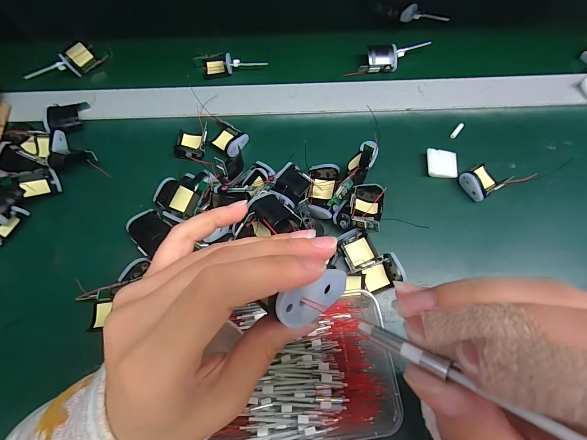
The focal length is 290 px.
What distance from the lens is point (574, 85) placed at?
0.380 metres

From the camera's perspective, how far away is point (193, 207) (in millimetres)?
332

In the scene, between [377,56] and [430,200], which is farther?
[377,56]

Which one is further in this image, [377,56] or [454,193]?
[377,56]

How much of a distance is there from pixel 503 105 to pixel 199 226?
430 millimetres

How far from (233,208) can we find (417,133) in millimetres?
312

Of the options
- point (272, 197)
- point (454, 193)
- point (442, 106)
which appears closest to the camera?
point (272, 197)

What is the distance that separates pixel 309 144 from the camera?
1.255 ft

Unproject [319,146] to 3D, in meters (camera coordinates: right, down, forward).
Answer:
(0.033, -0.094, 0.380)

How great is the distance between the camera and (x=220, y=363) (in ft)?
0.408

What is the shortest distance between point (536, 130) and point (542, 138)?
0.012 meters

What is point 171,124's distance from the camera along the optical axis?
38.7 cm

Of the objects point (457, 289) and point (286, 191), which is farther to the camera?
point (286, 191)

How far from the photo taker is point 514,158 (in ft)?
1.197

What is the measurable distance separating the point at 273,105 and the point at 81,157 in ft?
0.831

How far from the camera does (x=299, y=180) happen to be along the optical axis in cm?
33.8

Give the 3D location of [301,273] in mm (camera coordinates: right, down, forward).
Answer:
(3, 19, 104)

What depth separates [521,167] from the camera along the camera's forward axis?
0.357 m

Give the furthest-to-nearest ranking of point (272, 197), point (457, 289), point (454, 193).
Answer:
1. point (454, 193)
2. point (272, 197)
3. point (457, 289)

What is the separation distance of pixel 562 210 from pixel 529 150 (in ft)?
0.270

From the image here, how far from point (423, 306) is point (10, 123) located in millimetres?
535

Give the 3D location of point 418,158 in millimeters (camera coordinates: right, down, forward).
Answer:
(154, -76, 363)

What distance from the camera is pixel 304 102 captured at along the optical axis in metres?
0.397
